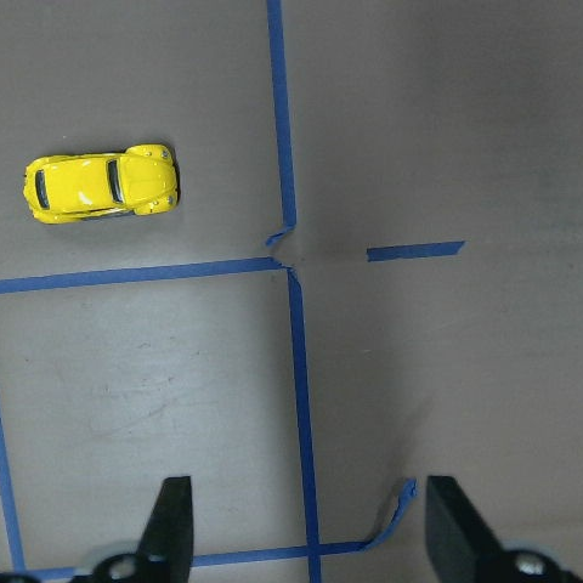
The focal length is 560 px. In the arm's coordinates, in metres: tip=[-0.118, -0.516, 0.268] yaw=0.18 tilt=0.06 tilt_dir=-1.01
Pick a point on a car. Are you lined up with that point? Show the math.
Car: pixel (68, 188)
Going straight down, the gripper lands at: (278, 311)
Error right in the image ~ -0.143 m
Error up in the image ~ 0.093 m
Image right, in the arm's axes = (cos(yaw), sin(yaw)) = (cos(0.18), sin(0.18)) = (0.984, 0.179)
Image up, in the arm's axes = (-sin(yaw), cos(yaw)) = (-0.179, 0.984)
Move = error right * image right + error up * image up = -0.143 * (0.984, 0.179) + 0.093 * (-0.179, 0.984) = (-0.157, 0.066) m
Goal = tip + move = (-0.118, -0.516) + (-0.157, 0.066) = (-0.275, -0.450) m
Distance to move = sqrt((-0.157)**2 + 0.066**2) = 0.170 m
Lined up (within 0.02 m)? 0.170 >= 0.02, so no
